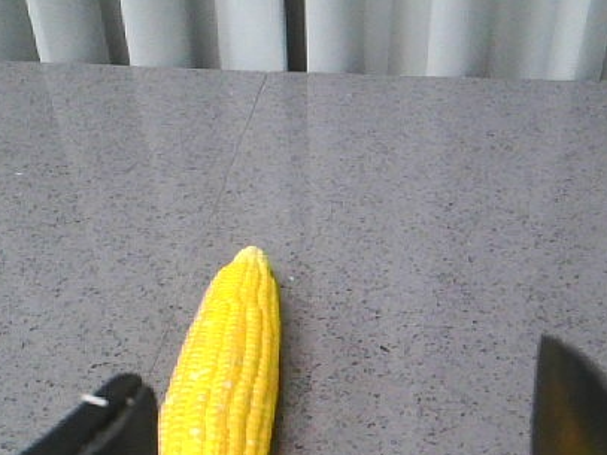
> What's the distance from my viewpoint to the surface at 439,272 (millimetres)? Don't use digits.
Four hundred fifty-five millimetres.
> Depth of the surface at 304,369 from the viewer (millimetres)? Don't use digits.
Three hundred ninety-three millimetres.
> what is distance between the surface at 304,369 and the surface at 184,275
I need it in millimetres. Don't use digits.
One hundred ten millimetres.
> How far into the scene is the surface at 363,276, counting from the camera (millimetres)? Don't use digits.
Four hundred fifty-three millimetres.
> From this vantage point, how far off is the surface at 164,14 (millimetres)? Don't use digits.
Six hundred ninety-eight millimetres.
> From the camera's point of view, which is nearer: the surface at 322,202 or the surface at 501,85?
The surface at 322,202.
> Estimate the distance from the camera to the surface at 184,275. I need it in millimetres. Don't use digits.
Four hundred fifty-nine millimetres.
